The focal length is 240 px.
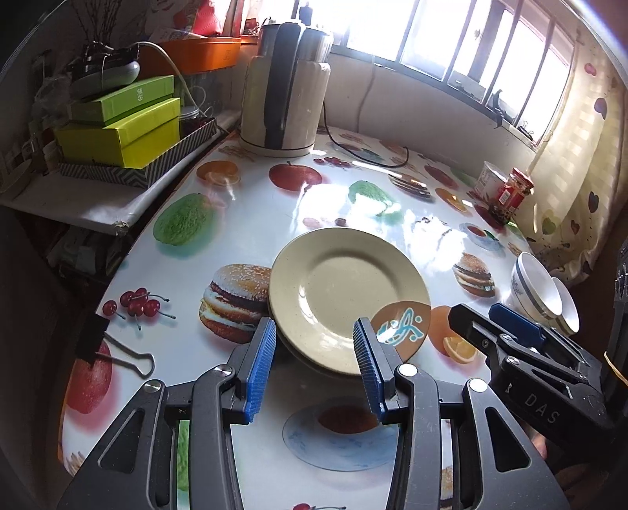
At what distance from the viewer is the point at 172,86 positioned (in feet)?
0.919

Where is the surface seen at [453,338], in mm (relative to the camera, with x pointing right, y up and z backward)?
(158, -85, -225)

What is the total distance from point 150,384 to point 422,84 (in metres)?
0.719

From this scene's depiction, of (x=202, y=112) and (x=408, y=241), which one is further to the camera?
(x=202, y=112)

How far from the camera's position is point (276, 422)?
152 millimetres

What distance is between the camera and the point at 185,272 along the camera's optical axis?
21.7 centimetres

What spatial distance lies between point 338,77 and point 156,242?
559mm

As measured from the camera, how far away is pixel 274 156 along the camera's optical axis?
1.247ft

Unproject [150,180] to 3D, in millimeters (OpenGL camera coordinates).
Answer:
(-240, 121, -283)

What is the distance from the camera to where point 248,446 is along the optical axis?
0.135 m

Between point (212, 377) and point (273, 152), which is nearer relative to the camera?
point (212, 377)

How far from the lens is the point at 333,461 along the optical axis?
0.137 metres

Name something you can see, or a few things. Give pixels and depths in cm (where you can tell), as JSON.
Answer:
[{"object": "table", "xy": [255, 219], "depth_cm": 27.9}, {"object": "binder clip", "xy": [93, 339]}, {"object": "striped tray", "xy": [154, 172], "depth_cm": 28.6}, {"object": "cream kettle", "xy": [283, 82], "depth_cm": 23.8}]

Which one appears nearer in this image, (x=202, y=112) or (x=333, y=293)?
(x=333, y=293)

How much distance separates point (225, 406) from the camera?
0.064 metres

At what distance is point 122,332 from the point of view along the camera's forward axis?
0.163m

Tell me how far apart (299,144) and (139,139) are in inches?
10.70

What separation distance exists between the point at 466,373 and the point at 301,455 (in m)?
0.186
